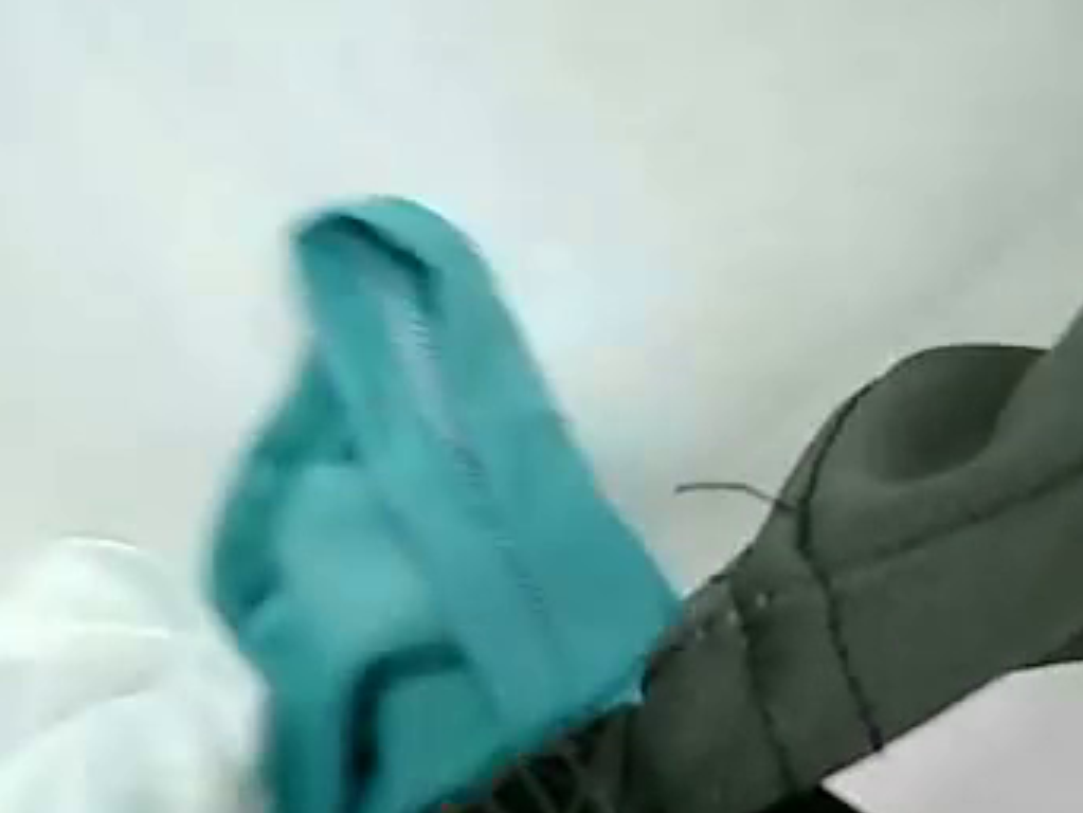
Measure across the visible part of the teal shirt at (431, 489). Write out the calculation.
True size: about 7.8 cm
Opposite edges: (217, 614), (561, 415)
Apparent size = sqrt((561 - 217)^2 + (614 - 415)^2) = 397 px
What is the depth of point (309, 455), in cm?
27.1
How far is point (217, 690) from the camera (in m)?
0.247
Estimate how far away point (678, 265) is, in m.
0.260
